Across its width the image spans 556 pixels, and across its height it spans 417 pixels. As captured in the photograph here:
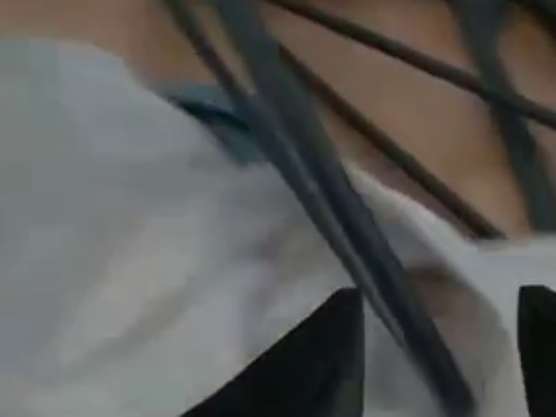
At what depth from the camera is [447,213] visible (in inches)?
13.06

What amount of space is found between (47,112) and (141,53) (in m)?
0.188

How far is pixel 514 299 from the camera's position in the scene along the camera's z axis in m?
0.265

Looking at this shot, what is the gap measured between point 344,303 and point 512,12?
1.197 feet

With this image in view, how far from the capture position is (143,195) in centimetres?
29.6

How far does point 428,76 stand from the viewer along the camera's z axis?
391 millimetres

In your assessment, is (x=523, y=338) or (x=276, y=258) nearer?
(x=523, y=338)

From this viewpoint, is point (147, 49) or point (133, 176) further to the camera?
point (147, 49)

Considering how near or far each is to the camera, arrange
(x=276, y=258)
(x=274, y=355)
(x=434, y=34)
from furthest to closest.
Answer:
(x=434, y=34) → (x=276, y=258) → (x=274, y=355)

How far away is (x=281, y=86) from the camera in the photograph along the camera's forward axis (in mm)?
217

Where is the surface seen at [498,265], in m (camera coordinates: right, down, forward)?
(0.100, 0.026, 0.278)

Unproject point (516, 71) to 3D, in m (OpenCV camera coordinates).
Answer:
(0.146, -0.085, 0.372)

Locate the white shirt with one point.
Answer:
(41, 240)

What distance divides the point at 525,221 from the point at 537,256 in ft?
0.140

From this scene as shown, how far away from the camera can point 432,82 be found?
0.387m

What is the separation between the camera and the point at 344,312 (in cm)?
9.2

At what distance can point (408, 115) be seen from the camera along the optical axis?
1.244ft
